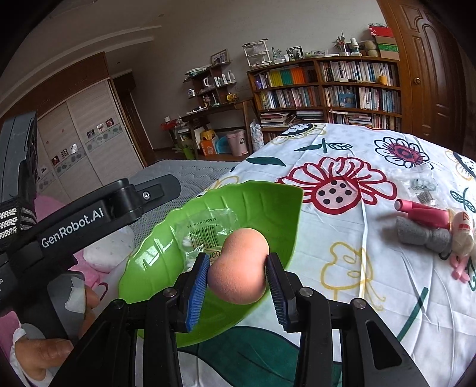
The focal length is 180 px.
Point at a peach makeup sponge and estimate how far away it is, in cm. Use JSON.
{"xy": [237, 280], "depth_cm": 9.7}
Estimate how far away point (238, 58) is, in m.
1.72
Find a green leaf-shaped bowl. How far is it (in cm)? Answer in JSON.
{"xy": [267, 207], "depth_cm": 23.9}
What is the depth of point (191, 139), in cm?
279.8
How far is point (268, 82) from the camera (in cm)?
166.4
